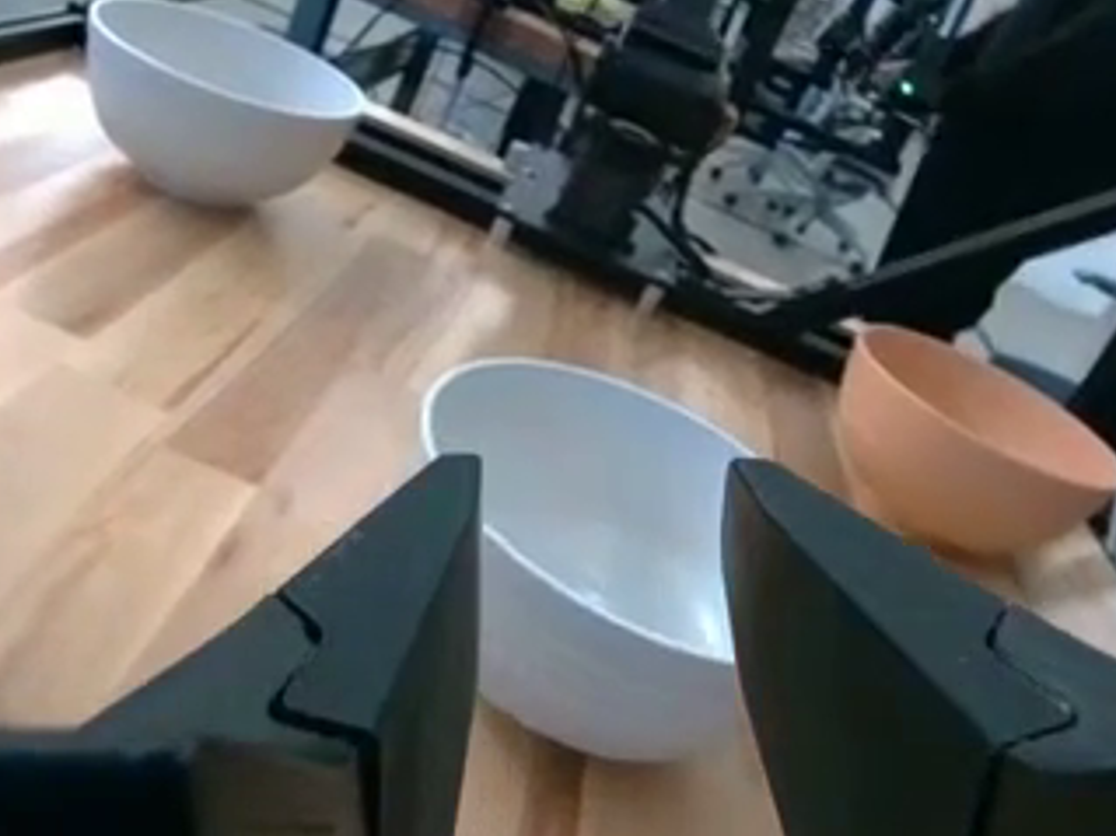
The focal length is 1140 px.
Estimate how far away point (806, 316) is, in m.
0.77
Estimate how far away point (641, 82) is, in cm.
72.2
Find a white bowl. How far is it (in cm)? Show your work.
Location: (225, 110)
Opposite edges: (88, 69), (337, 152)
Apparent size = √((337 - 88)² + (152 - 69)²) = 262 px
True size ≈ 13.0 cm
Depth = focal length × true size / apparent size = 1140 × 13.0 / 262 = 56.6 cm
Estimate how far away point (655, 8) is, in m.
0.72
